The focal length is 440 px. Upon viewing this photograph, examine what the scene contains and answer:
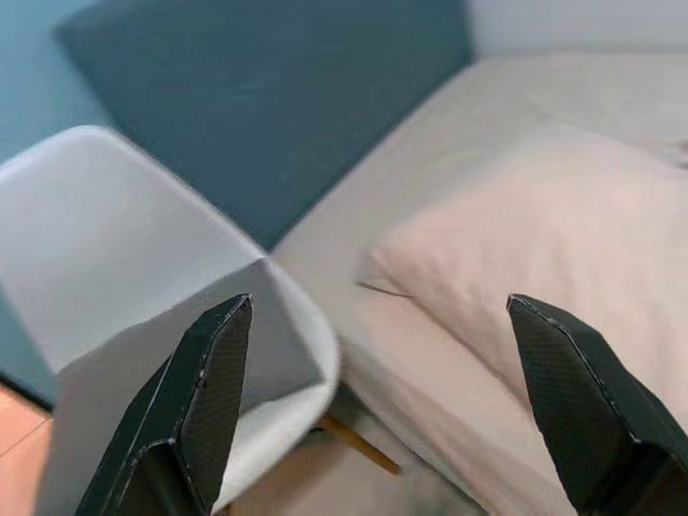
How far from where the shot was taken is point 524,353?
0.107m

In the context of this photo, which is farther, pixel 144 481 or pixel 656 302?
pixel 656 302

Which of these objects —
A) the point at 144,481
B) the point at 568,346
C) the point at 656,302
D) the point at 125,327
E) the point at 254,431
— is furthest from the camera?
the point at 125,327

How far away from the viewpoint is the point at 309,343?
656 millimetres

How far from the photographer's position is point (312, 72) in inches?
34.15

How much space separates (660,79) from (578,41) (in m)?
0.207

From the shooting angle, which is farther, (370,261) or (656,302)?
(370,261)

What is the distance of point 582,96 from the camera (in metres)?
0.859

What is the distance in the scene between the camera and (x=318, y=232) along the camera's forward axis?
35.23 inches

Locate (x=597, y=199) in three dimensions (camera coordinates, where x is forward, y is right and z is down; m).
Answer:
(0.469, 0.272, -0.059)

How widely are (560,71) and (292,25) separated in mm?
581

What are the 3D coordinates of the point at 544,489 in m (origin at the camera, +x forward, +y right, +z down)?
(0.454, 0.208, 0.245)

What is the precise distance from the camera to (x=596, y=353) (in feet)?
0.268

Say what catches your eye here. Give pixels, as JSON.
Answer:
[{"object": "chair", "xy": [97, 216]}]

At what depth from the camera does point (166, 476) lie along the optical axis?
6.8cm

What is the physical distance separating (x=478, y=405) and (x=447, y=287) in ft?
0.465

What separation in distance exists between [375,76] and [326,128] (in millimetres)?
173

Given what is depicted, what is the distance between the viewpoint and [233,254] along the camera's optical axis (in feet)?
2.700
